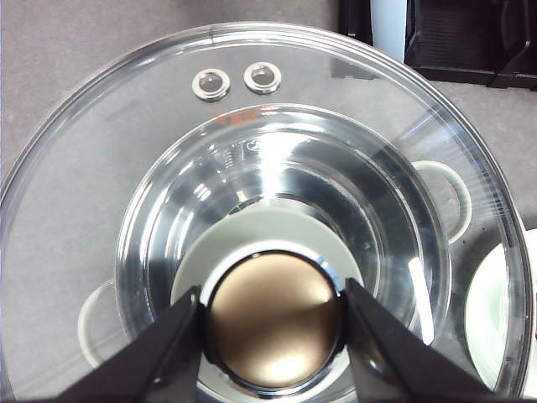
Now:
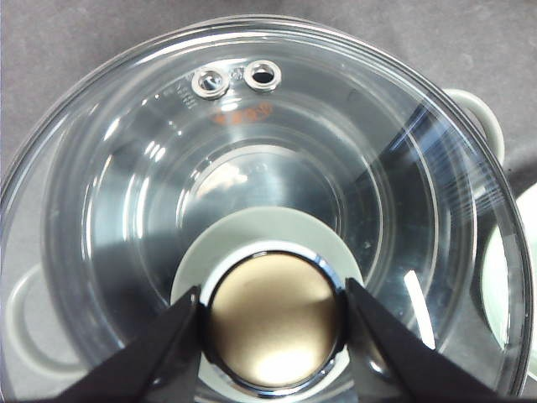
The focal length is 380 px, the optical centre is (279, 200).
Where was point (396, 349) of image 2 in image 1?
on the gripper
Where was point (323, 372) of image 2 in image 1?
moved
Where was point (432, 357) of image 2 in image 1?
on the gripper
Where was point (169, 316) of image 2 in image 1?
on the gripper
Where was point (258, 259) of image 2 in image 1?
moved
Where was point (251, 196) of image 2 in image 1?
hidden
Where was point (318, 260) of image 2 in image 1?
moved
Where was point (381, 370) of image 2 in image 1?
on the gripper
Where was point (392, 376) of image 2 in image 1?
on the gripper
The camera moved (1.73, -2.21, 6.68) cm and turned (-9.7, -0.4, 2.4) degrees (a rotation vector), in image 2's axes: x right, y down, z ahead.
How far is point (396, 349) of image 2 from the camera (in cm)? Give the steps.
Same point in image 1: it moves with the camera, so can't triangulate
Depth: about 8.6 cm
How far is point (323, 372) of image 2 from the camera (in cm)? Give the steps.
Same point in image 1: it moved, so can't triangulate
Depth: about 11.9 cm
